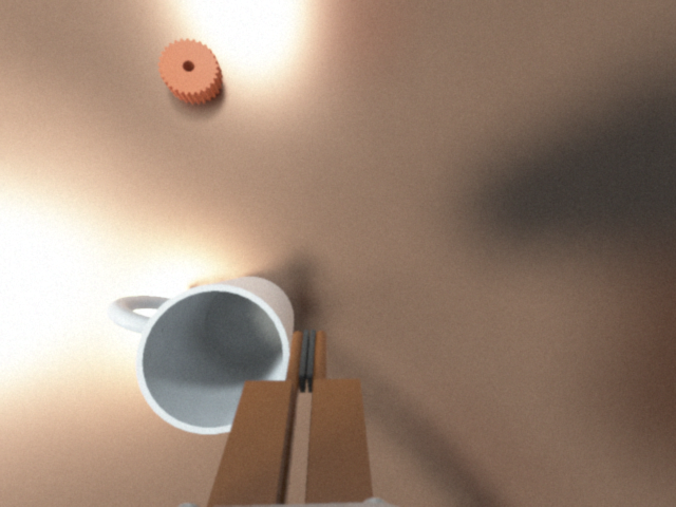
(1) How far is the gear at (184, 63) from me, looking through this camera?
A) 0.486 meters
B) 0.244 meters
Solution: B
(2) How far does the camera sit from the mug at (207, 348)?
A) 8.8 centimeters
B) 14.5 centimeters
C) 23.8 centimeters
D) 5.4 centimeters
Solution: C
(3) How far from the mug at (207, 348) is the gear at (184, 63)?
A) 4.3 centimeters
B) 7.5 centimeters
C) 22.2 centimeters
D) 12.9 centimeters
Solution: C
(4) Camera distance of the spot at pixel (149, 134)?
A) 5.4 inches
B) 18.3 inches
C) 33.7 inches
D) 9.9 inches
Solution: D
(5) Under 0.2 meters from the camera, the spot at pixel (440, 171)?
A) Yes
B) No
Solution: B
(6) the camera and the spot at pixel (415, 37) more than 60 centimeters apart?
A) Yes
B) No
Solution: B
